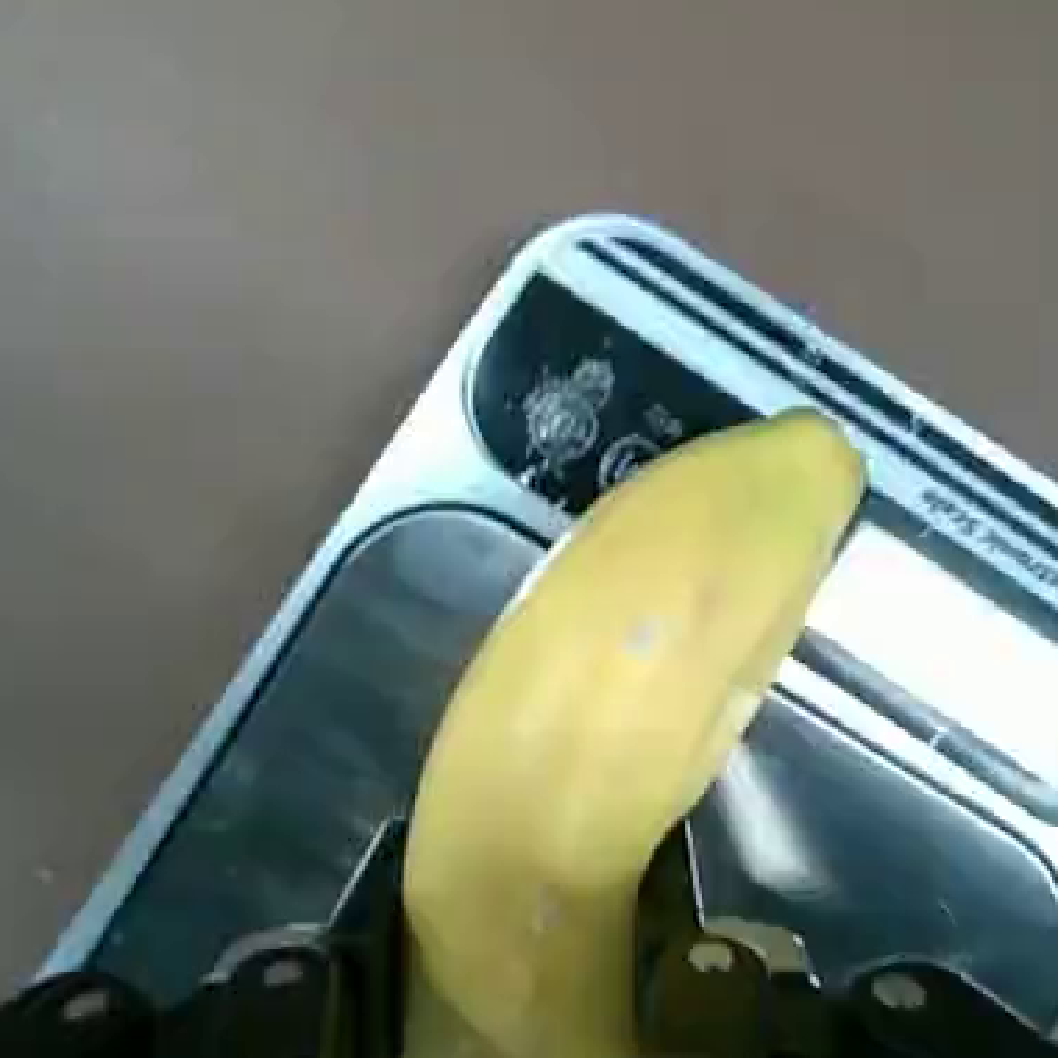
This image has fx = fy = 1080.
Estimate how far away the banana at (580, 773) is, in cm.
13.9
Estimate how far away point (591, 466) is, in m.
0.180
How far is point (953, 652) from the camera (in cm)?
18.2
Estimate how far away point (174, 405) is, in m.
0.198
